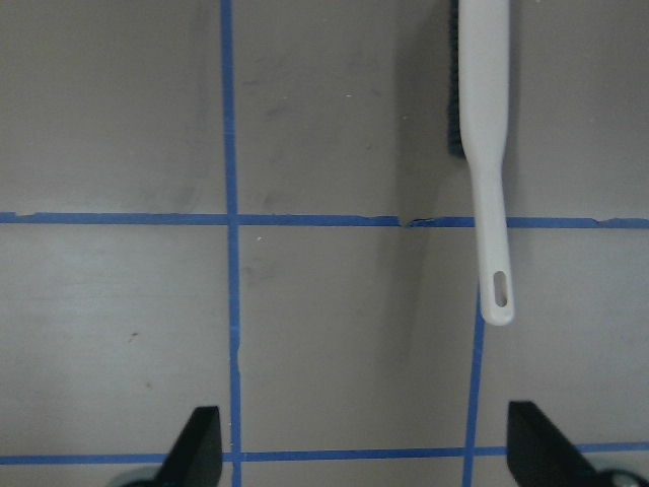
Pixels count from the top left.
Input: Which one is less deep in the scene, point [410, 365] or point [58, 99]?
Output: Point [58, 99].
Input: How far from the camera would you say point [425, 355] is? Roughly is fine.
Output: 18 inches.
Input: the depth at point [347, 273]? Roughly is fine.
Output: 17 inches.
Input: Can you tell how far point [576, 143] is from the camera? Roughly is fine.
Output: 17 inches.
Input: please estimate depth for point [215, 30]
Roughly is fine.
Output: 16 inches.
